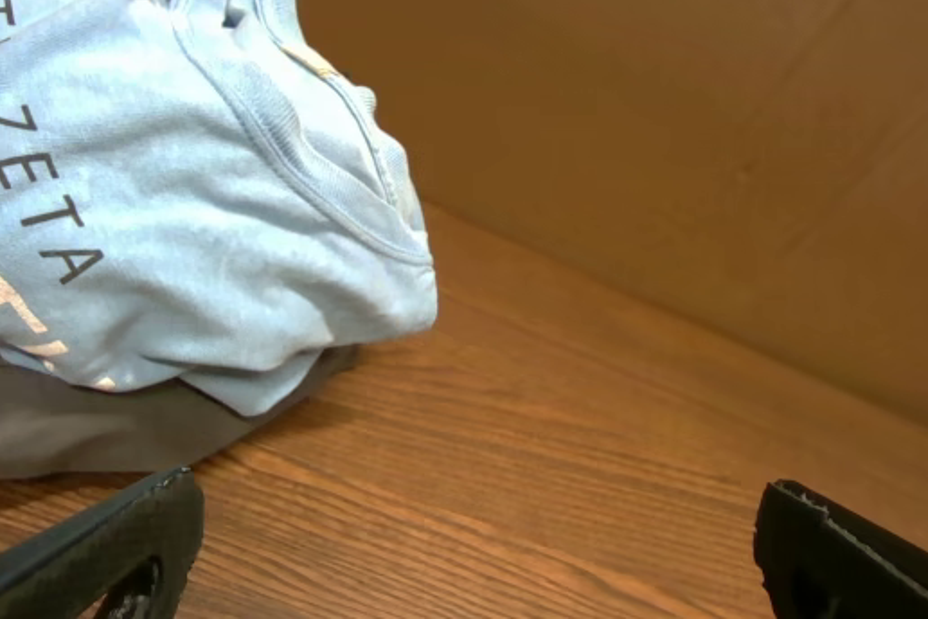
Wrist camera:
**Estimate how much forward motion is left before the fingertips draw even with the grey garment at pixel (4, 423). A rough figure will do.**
8 cm

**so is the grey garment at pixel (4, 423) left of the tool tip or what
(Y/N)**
Y

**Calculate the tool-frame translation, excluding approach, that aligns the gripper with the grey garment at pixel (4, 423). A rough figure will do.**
16 cm to the left, 5 cm down

